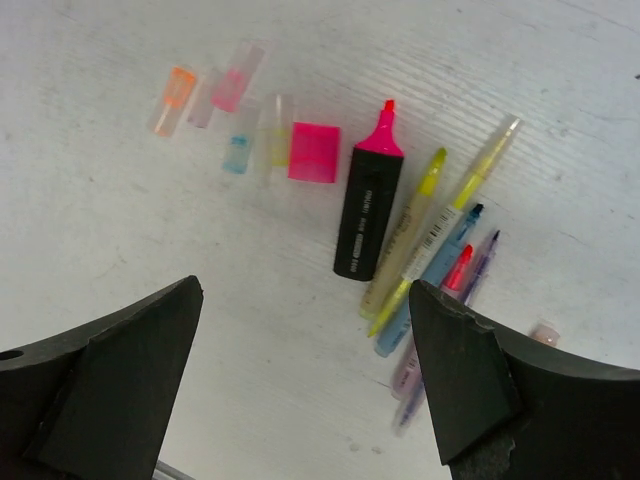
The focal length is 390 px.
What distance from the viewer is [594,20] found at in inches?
7.10

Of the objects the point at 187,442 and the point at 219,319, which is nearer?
the point at 219,319

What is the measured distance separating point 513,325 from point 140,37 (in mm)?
275

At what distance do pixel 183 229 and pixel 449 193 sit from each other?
0.166 metres

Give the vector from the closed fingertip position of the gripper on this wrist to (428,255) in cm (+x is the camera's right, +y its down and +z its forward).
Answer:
(6.6, -1.1, 6.8)

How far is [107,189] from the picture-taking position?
0.259m

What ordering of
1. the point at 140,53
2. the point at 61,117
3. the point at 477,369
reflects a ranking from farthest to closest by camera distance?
the point at 61,117 → the point at 140,53 → the point at 477,369

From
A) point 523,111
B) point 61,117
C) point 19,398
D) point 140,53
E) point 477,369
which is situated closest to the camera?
point 19,398

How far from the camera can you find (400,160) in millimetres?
203

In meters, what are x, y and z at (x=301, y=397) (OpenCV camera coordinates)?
(-0.013, 0.105, 0.270)

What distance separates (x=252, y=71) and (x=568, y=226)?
0.628 ft

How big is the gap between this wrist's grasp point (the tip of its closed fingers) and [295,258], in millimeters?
95

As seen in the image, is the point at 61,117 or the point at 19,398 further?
the point at 61,117

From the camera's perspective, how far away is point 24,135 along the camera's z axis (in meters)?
0.261

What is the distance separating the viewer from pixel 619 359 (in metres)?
0.218

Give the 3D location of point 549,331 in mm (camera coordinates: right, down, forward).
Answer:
(131, 49, 222)

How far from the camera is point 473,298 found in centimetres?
22.6

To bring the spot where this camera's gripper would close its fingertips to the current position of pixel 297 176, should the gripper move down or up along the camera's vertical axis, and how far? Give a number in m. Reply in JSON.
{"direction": "up", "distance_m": 0.055}

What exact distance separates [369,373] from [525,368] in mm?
194

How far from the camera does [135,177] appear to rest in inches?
9.91

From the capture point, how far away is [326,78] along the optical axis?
0.212m

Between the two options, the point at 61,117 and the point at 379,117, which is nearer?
the point at 379,117

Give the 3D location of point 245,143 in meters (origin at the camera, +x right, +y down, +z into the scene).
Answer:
(-0.044, -0.060, 0.228)

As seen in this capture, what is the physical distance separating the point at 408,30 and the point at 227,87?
10.3 cm

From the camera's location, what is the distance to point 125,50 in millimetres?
231

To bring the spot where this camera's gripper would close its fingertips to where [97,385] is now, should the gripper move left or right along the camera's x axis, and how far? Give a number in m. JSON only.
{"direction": "left", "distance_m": 0.042}

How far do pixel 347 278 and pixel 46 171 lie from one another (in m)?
0.217
